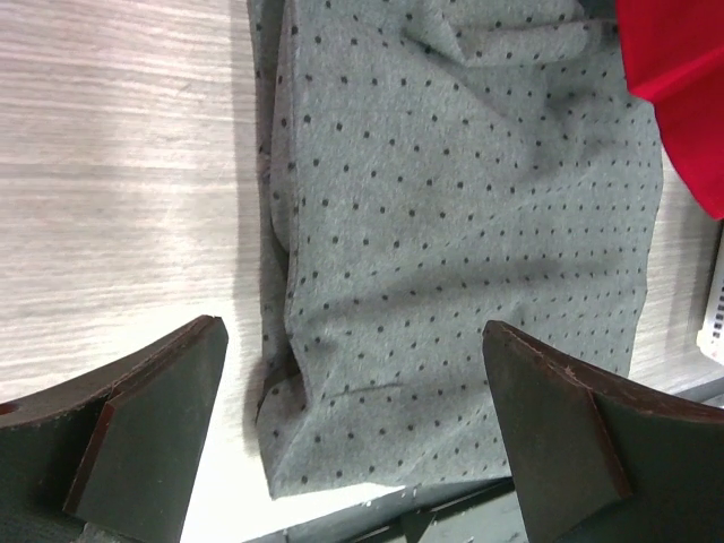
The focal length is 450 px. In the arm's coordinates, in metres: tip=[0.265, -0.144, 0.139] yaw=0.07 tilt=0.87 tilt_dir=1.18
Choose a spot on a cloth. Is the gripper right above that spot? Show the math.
Cloth: at (464, 180)
Going straight down, the gripper lands at: (253, 281)
Gap right in the picture ≈ 0.132 m
Gap up in the picture ≈ 0.062 m
Picture right, in the arm's axes = (cos(yaw), sin(yaw)) = (cos(0.07), sin(0.07)) = (0.998, 0.070)
Picture up, in the arm's axes = (-sin(yaw), cos(yaw)) = (-0.070, 0.998)
Move = gap right * picture right + gap up * picture up = 0.132 * (0.998, 0.070) + 0.062 * (-0.070, 0.998) = (0.127, 0.071) m
Target = tip + move = (0.265, -0.144) + (0.127, 0.071) = (0.392, -0.073) m
Distance to move = sqrt(0.127^2 + 0.071^2) = 0.145 m
Lined up (within 0.02 m)? 0.145 >= 0.02, so no
